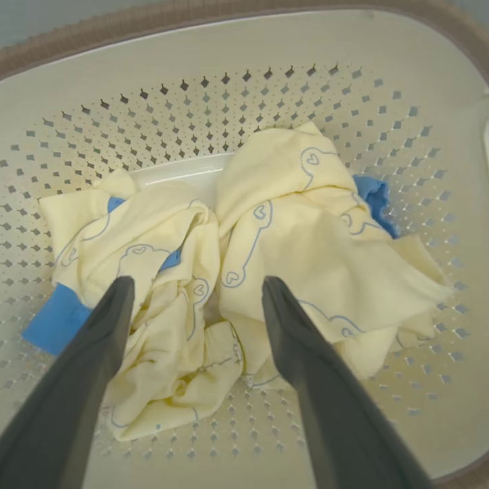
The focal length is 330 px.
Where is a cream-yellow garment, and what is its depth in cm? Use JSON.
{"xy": [364, 279], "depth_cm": 16.3}
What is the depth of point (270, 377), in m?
0.223
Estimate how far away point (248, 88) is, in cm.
19.4
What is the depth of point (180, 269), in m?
0.223
